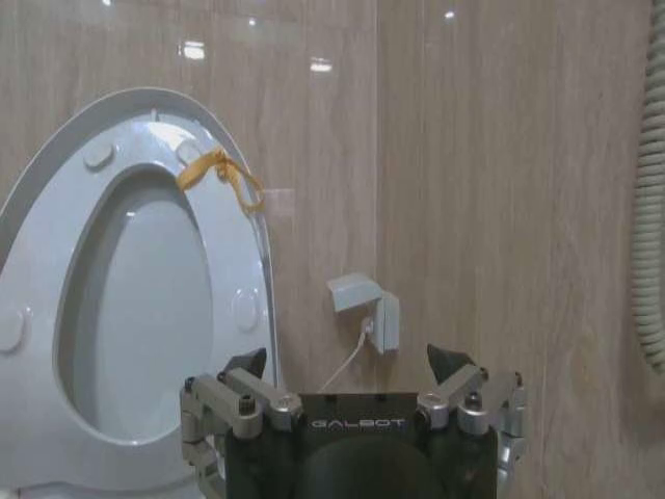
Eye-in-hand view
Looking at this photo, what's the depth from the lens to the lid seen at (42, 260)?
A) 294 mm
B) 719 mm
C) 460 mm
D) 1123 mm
C)
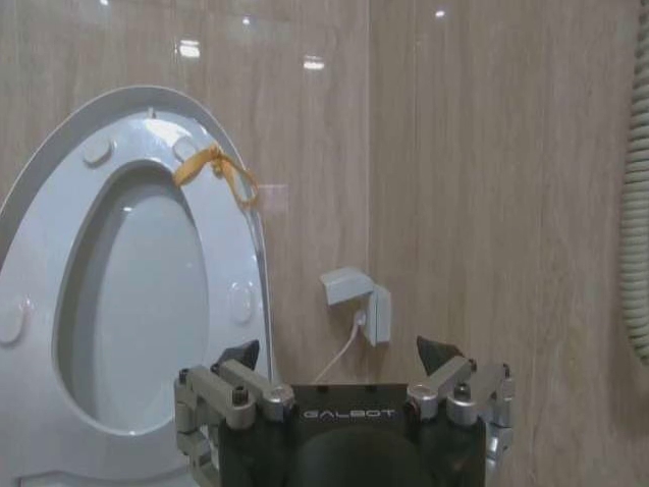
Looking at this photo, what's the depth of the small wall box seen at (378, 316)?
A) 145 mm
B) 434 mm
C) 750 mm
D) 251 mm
C)
